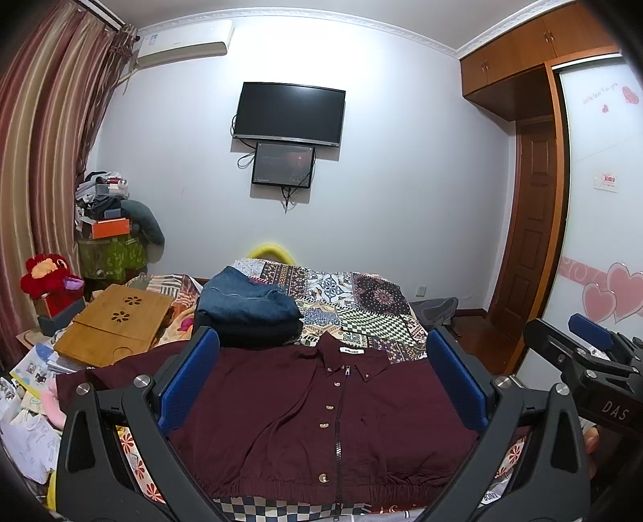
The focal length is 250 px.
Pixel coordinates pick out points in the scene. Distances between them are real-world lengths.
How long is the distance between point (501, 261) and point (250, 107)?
2.509 metres

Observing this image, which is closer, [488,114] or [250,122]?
[250,122]

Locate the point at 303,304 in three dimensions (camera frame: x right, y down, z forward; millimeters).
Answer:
(-66, 153, 823)

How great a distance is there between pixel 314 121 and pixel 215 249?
1.151 meters

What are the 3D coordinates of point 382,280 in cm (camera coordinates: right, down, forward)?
(28.0, 10.0, 112.5)

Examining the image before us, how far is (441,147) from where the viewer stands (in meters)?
1.685

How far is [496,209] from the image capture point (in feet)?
6.186

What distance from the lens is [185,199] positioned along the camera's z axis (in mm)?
1566

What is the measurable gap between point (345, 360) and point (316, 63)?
190.8 cm

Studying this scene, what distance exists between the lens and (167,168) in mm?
1480

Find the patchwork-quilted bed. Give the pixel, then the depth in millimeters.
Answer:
(362, 309), 901 millimeters

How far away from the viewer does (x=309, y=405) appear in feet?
1.250

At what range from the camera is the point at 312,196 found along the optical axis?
66.30 inches

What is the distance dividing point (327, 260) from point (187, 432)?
63.34 inches

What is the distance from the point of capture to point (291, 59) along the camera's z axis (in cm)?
137.7

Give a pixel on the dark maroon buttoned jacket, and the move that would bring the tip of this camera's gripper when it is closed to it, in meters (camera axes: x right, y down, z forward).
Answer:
(321,417), offset (-0.001, 0.222, 0.210)

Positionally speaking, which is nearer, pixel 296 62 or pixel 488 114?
pixel 296 62

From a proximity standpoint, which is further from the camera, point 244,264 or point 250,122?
point 250,122

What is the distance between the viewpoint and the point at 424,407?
34.5 cm
